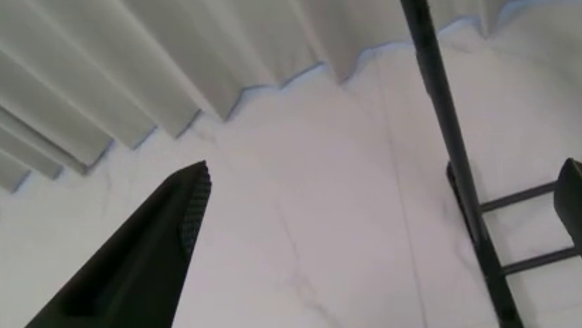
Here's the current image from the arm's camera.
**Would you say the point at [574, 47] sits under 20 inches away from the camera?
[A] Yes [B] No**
B

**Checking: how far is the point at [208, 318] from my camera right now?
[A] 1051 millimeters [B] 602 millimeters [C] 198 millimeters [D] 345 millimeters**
A

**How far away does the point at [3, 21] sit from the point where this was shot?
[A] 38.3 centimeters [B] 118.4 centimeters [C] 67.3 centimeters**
B

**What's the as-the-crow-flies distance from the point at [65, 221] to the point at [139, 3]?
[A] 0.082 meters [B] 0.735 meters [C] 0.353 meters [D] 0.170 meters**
B

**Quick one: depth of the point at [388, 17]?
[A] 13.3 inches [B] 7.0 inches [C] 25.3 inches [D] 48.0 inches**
D

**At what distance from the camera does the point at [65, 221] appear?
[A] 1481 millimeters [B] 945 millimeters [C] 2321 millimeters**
A

